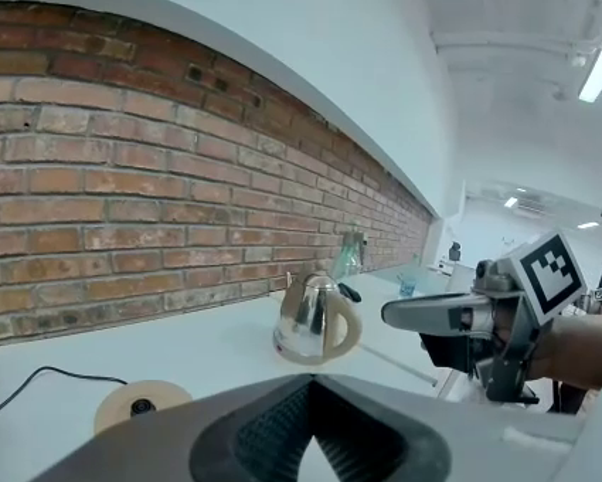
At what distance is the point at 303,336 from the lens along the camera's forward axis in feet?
1.41

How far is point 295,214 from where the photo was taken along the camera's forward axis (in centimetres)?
81.5

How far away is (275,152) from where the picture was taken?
0.69 meters

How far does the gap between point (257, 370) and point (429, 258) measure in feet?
10.78

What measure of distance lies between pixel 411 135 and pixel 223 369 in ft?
5.08

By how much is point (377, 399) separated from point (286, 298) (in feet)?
1.36

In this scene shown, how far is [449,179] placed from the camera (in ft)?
9.05

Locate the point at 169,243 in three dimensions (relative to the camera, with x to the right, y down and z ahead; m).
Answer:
(-0.333, -0.001, 0.498)

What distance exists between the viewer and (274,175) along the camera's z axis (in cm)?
70.7

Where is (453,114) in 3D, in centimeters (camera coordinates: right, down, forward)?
(206.8, -182.3, 238.7)

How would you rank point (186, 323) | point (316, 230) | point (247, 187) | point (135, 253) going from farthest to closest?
1. point (316, 230)
2. point (247, 187)
3. point (186, 323)
4. point (135, 253)

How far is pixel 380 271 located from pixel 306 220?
39.32 inches

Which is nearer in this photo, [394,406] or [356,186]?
[394,406]

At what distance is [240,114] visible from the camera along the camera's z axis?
1.870ft

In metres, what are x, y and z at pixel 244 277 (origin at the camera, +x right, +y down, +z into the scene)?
(-0.189, 0.118, 0.693)

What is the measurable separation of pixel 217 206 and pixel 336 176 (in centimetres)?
58.0

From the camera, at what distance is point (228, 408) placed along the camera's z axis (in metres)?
0.06

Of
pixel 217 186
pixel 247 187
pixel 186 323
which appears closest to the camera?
pixel 186 323

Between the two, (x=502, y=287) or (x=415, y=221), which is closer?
(x=502, y=287)

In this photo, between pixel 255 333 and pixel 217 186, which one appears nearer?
pixel 255 333

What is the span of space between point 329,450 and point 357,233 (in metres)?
0.80

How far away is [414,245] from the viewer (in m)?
2.40

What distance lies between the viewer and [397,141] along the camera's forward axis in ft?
3.53
